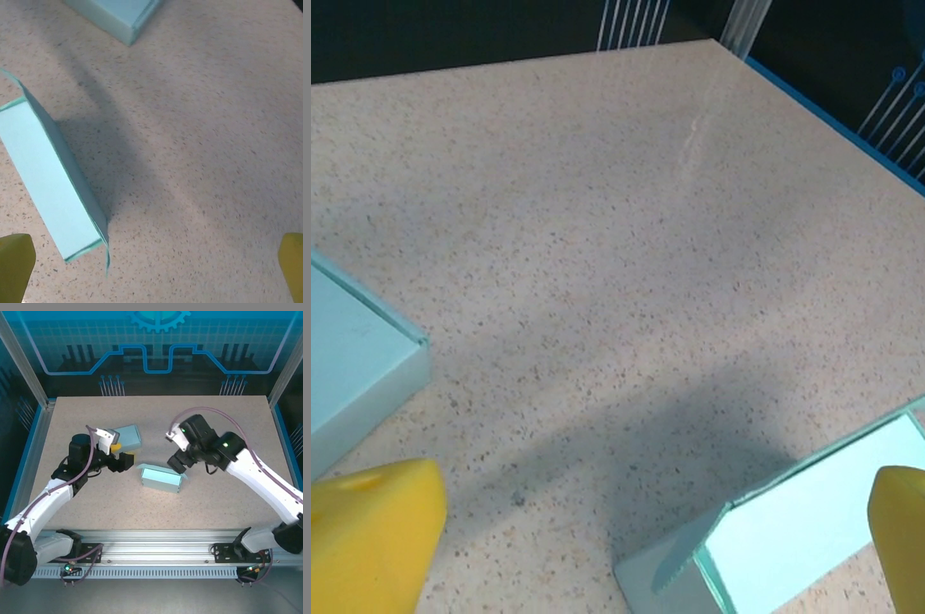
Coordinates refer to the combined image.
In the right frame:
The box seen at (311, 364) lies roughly 23.7cm from the fingertips.
